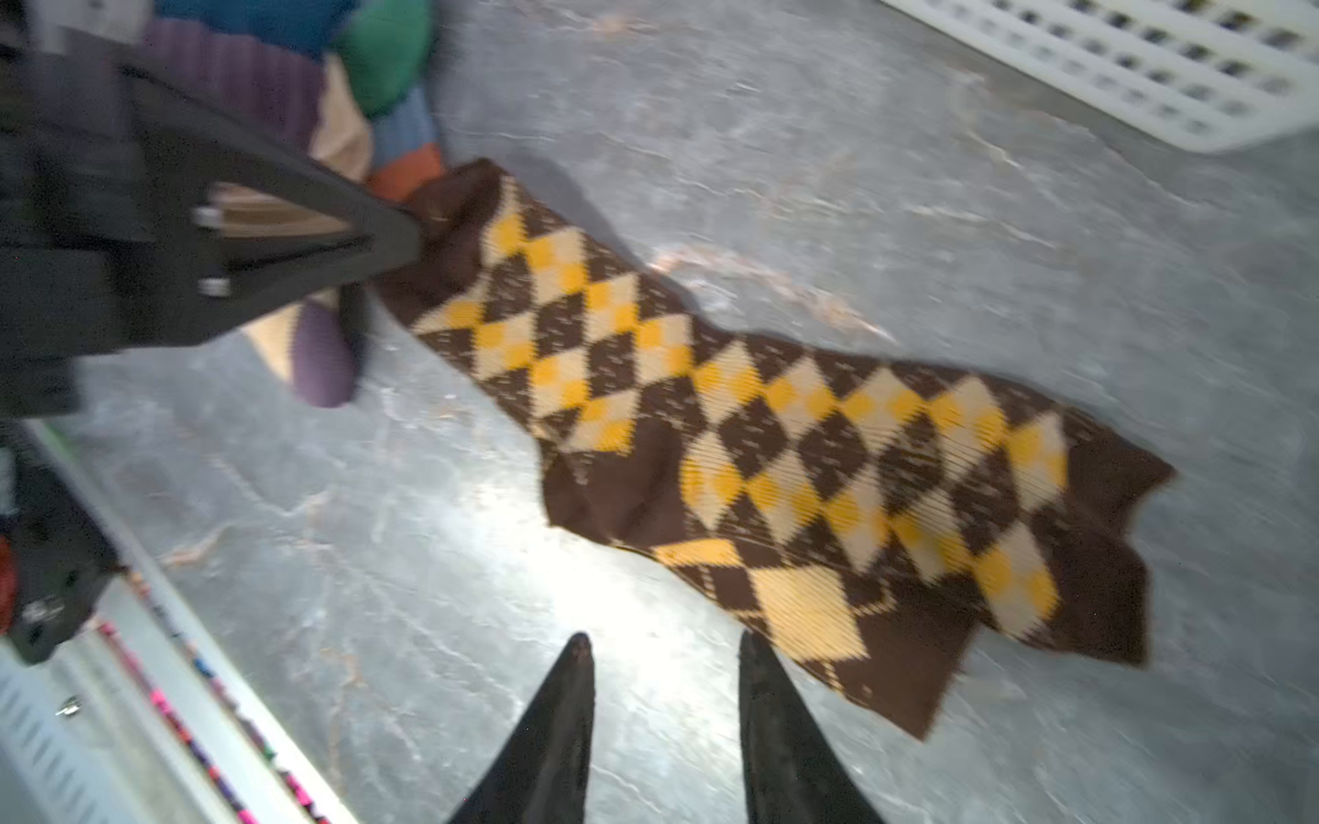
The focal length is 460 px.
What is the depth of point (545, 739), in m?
0.066
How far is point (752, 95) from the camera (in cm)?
20.0
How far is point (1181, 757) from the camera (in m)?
0.154
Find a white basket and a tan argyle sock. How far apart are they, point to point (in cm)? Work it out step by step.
White basket: at (1206, 73), depth ~ 13.3 cm
Tan argyle sock: at (881, 505), depth ~ 16.6 cm
Difference in the image plane ~ 14.6 cm
Depth difference = 16.6 - 13.3 = 3.3 cm
Distance = sqrt(difference in the image plane**2 + depth difference**2) = sqrt(14.6**2 + 3.3**2) = 15.0 cm
